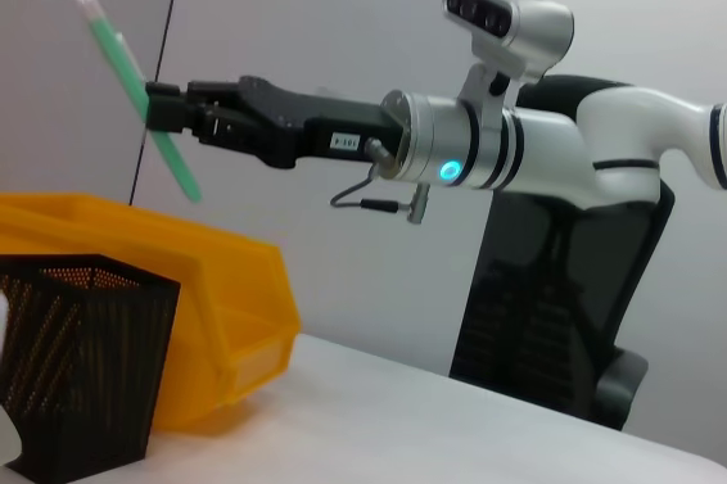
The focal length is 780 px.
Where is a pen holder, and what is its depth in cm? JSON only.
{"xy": [90, 316], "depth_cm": 40.5}
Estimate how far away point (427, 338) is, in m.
0.87
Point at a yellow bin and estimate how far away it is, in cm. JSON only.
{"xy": [44, 222], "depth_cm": 51.5}
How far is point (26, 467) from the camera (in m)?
0.42
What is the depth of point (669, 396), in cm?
246.1
